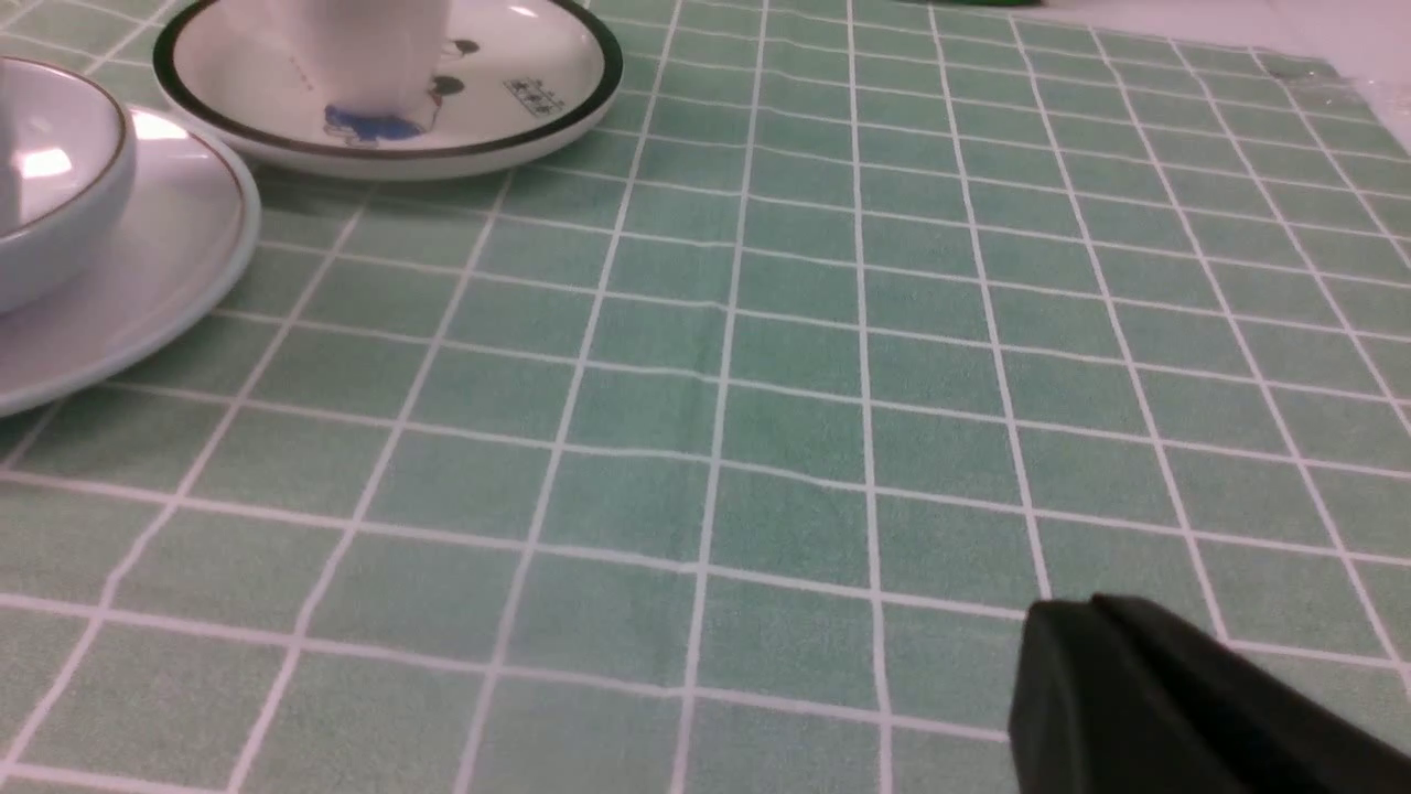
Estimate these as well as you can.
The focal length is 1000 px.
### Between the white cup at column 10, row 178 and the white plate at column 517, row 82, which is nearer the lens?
It's the white cup.

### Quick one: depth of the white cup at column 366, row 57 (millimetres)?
About 392 millimeters.

